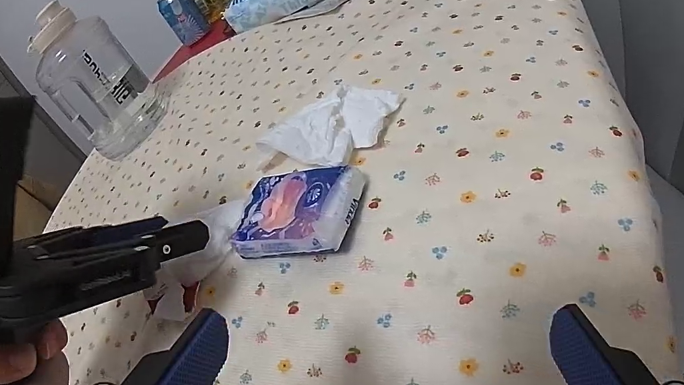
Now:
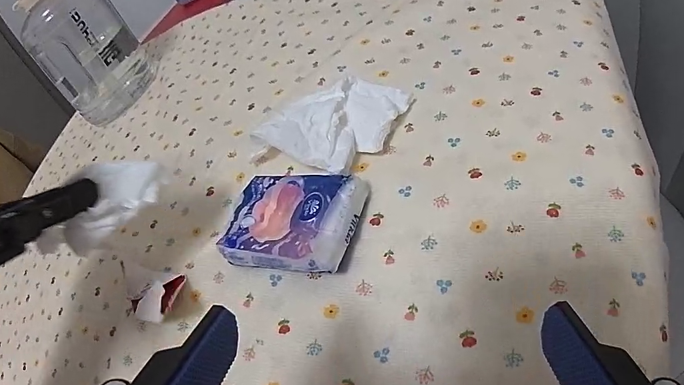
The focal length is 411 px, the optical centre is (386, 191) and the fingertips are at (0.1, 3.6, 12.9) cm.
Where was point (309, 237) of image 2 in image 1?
[312, 220]
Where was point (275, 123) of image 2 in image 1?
[278, 131]
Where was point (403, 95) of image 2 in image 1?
[393, 95]
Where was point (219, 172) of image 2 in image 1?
[231, 183]
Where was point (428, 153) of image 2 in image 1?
[419, 142]
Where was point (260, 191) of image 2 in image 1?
[267, 189]
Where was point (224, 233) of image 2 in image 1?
[236, 229]
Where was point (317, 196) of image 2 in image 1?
[318, 185]
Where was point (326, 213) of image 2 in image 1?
[327, 198]
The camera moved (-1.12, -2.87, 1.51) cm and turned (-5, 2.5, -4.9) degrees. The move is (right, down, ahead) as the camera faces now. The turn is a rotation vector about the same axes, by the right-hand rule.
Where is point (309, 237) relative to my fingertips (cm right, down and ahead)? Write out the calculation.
In image 1: (312, 220)
Lens distortion: small
Corrected for the turn = (312, 220) rotated by (5, -2.5, 4.9) degrees = (293, 177)
Disparity in y = 177 - 237 = -60 px
Pixels from centre = 177 - 191 = -14 px
Depth = (focal length * move down - pixels from centre * move ahead) / disparity = (411 * (-2.87) - (-14) * 1.51) / (-60) = (-1179.57 - (-21.14)) / (-60) = -1158.43 / (-60) = 19.3 cm
Right of the camera = (x - centre x) * depth / focal length = (309 - 386) * 19.3 / 411 = -3.6 cm
Down from the camera = (y - centre y) * depth / focal length = (237 - 191) * 19.3 / 411 = 2.2 cm
From the fingertips = (right, down, depth) - fingertips = (-3.6, 2.2, 19.3) - (0.1, 3.6, 12.9) = (-3.7, -1.4, 6.4) cm
Between the fingers? no
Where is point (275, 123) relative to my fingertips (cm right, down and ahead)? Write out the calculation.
In image 1: (278, 131)
Lens distortion: small
Corrected for the turn = (278, 131) rotated by (5, -2.5, 4.9) degrees = (264, 83)
Disparity in y = 83 - 123 = -40 px
Pixels from centre = 83 - 191 = -108 px
Depth = (focal length * move down - pixels from centre * move ahead) / disparity = (411 * (-2.87) - (-108) * 1.51) / (-40) = (-1179.57 - (-163.08)) / (-40) = -1016.49 / (-40) = 25.4 cm
Right of the camera ≈ -7.2 cm
Down from the camera ≈ -4.4 cm
From the fingertips = (right, down, depth) - fingertips = (-7.2, -4.4, 25.4) - (0.1, 3.6, 12.9) = (-7.3, -8.0, 12.5) cm
Between the fingers? no
